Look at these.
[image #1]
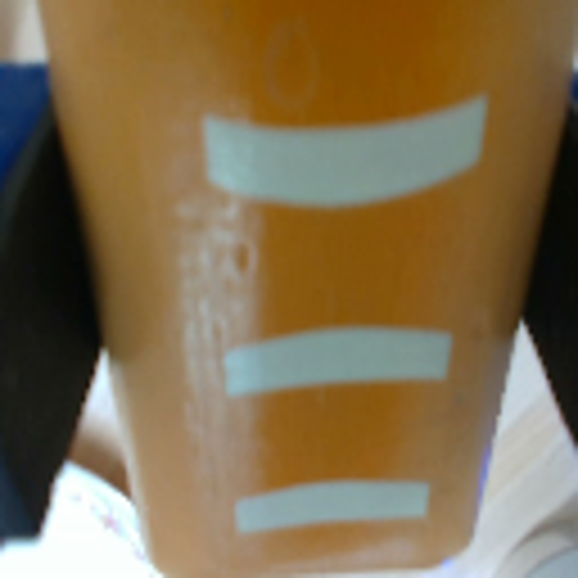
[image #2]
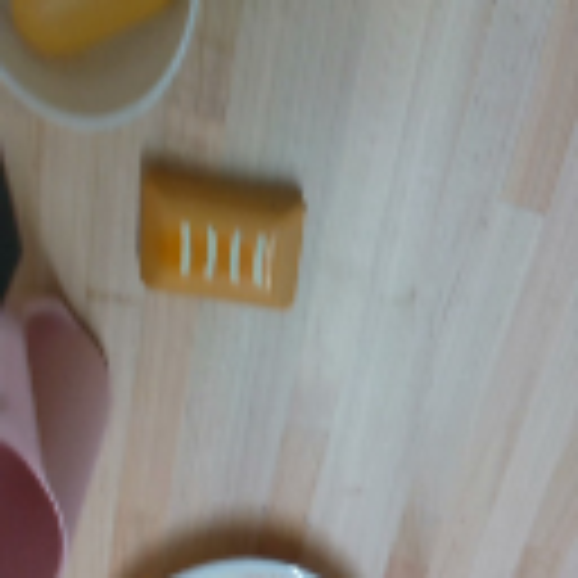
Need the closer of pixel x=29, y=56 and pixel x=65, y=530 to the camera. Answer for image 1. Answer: pixel x=29, y=56
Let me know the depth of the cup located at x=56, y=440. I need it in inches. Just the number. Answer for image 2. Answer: 11.0
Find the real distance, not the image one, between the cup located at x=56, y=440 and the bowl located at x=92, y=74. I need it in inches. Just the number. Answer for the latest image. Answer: 5.6
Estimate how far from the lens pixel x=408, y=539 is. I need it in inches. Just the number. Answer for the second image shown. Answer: 15.6
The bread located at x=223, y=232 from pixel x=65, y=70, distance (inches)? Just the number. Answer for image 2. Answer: 4.0
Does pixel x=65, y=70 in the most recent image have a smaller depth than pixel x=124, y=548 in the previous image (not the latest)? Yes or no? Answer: yes
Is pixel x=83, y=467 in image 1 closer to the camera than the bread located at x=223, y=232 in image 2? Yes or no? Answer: no
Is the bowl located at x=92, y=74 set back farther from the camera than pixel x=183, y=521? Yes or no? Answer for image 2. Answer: no
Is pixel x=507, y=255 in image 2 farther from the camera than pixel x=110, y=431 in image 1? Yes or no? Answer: no
